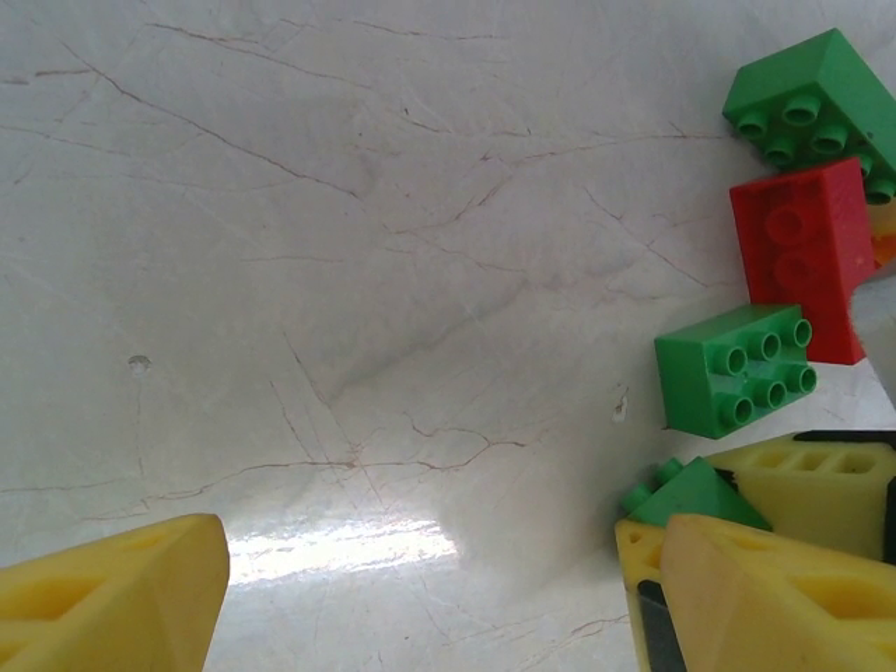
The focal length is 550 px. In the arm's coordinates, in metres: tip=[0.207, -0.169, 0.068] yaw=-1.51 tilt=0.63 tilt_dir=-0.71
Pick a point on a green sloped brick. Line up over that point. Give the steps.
Green sloped brick: at (693, 493)
Going straight down, the gripper lands at: (350, 473)
Gap right in the image ≈ 0.103 m
Gap up in the image ≈ -0.015 m
Image right, in the arm's axes = (cos(yaw), sin(yaw)) = (cos(-1.51), sin(-1.51)) = (0.061, -0.998)
Image up, in the arm's axes = (-sin(yaw), cos(yaw)) = (0.998, 0.061)
Move = gap right × image right + gap up × image up = 0.103 × (0.061, -0.998) + (-0.015) × (0.998, 0.061) = (-0.009, -0.104) m
Goal = tip + move = (0.207, -0.169) + (-0.009, -0.104) = (0.198, -0.273) m
Length of the move = √((-0.009)² + (-0.104)²) = 0.104 m
Lined up to begin with (within 0.02 m)? 0.104 ≥ 0.02, so no
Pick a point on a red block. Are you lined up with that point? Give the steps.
Red block: at (805, 252)
Going straight down, the gripper lands at: (350, 473)
Gap right in the image ≈ 0.144 m
Gap up in the image ≈ 0.060 m
Image right, in the arm's axes = (cos(yaw), sin(yaw)) = (cos(-1.51), sin(-1.51)) = (0.061, -0.998)
Image up, in the arm's axes = (-sin(yaw), cos(yaw)) = (0.998, 0.061)
Move = gap right × image right + gap up × image up = 0.144 × (0.061, -0.998) + 0.060 × (0.998, 0.061) = (0.069, -0.140) m
Goal = tip + move = (0.207, -0.169) + (0.069, -0.140) = (0.276, -0.309) m
Length of the move = √(0.069² + (-0.140)²) = 0.156 m
Lined up (within 0.02 m)? 0.156 ≥ 0.02, so no
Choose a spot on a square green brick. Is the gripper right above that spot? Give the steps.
Square green brick: at (735, 367)
Going straight down, the gripper lands at: (350, 473)
Gap right in the image ≈ 0.113 m
Gap up in the image ≈ 0.024 m
Image right, in the arm's axes = (cos(yaw), sin(yaw)) = (cos(-1.51), sin(-1.51)) = (0.061, -0.998)
Image up, in the arm's axes = (-sin(yaw), cos(yaw)) = (0.998, 0.061)
Move = gap right × image right + gap up × image up = 0.113 × (0.061, -0.998) + 0.024 × (0.998, 0.061) = (0.031, -0.111) m
Goal = tip + move = (0.207, -0.169) + (0.031, -0.111) = (0.238, -0.280) m
Length of the move = √(0.031² + (-0.111)²) = 0.115 m
Lined up (within 0.02 m)? 0.115 ≥ 0.02, so no
